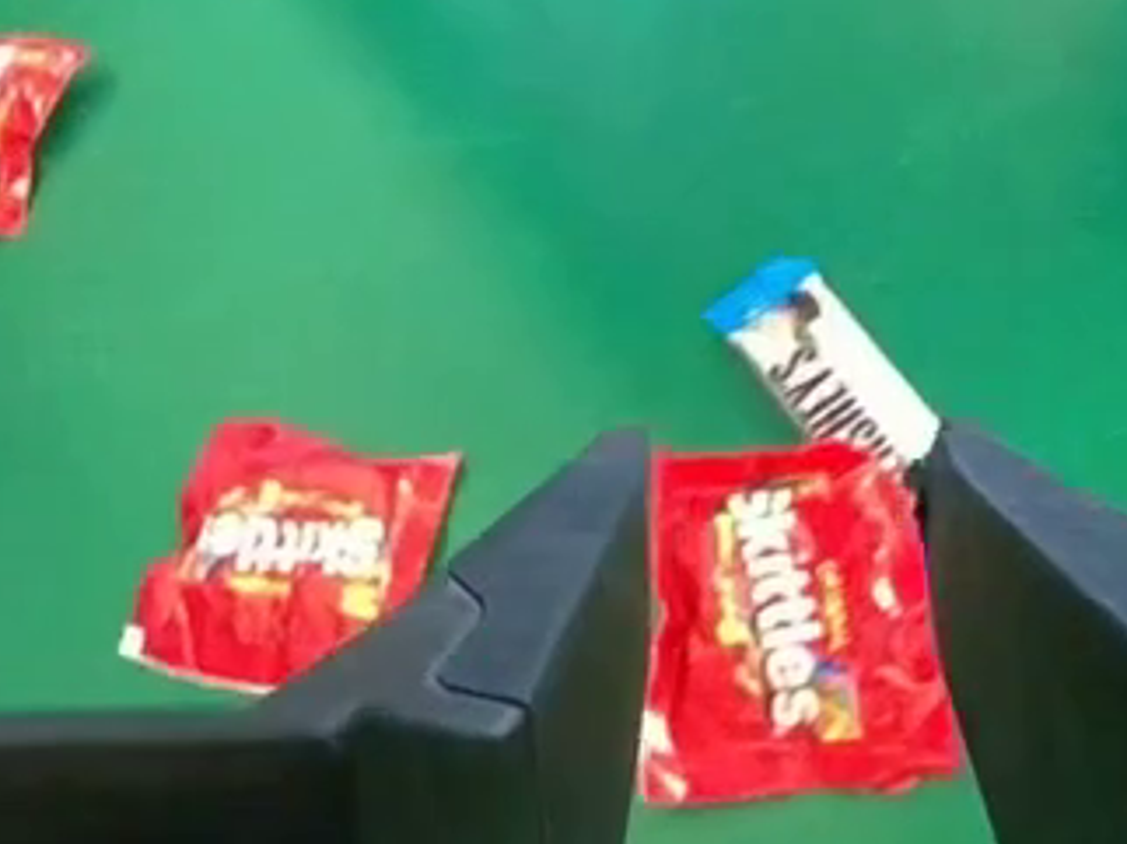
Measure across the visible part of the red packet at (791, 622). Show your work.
Actual size ≈ 7.7 cm
Edge pixels: (780, 449), (803, 791)
Apparent size = √((803 - 780)² + (791 - 449)²) = 343 px
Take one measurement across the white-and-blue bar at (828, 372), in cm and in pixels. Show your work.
Actual size ≈ 3.0 cm
Edge pixels: (783, 409), (870, 338)
Apparent size = √((870 - 783)² + (409 - 338)²) = 112 px
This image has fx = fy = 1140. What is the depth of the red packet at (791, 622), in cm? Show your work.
Depth = focal length × actual size / apparent size = 1140 × 7.7 / 343 = 25.6 cm
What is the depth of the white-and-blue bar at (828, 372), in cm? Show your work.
Depth = focal length × actual size / apparent size = 1140 × 3.0 / 112 = 30.5 cm
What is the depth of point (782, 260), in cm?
32.4
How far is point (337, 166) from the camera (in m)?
0.38
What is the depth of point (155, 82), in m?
0.42
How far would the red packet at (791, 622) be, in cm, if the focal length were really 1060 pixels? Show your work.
Depth = focal length × actual size / apparent size = 1060 × 7.7 / 343 = 23.8 cm
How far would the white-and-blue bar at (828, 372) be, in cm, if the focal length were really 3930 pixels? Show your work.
Depth = focal length × actual size / apparent size = 3930 × 3.0 / 112 = 105.3 cm
